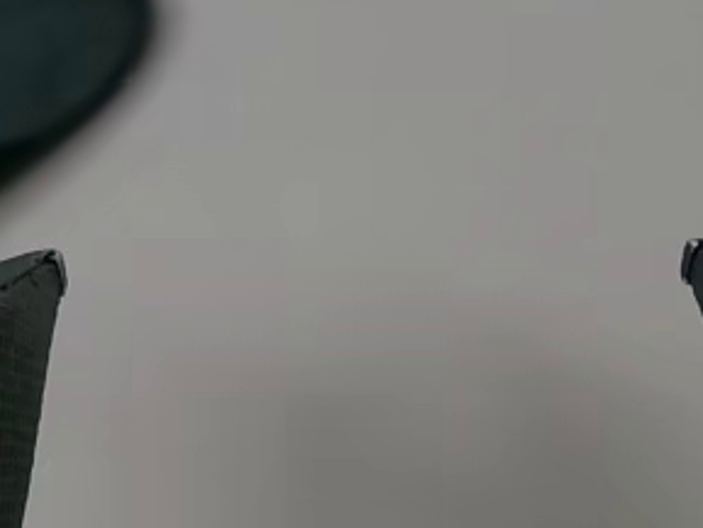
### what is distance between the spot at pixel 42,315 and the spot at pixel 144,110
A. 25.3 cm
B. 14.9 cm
A.

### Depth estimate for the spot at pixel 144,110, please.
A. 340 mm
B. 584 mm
A.

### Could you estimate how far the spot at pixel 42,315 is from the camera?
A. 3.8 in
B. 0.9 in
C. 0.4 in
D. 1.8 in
A.

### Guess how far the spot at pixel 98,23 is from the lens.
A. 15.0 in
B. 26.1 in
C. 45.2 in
A.

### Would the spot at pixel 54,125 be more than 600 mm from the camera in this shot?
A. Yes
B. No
B.

